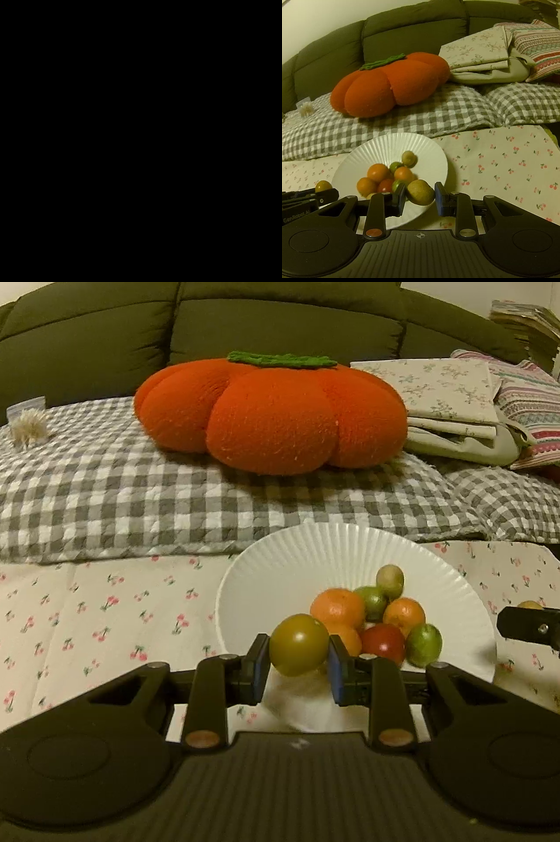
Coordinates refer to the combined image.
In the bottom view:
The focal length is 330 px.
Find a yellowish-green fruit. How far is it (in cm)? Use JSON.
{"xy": [390, 580], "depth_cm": 26.7}
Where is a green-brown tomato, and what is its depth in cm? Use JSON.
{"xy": [299, 644], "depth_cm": 14.0}
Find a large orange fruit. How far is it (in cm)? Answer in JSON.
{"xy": [337, 608], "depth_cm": 23.2}
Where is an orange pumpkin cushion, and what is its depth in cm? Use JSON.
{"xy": [272, 414], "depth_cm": 28.2}
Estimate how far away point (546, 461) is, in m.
0.466
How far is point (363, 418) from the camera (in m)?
0.315
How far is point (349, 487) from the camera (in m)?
0.365
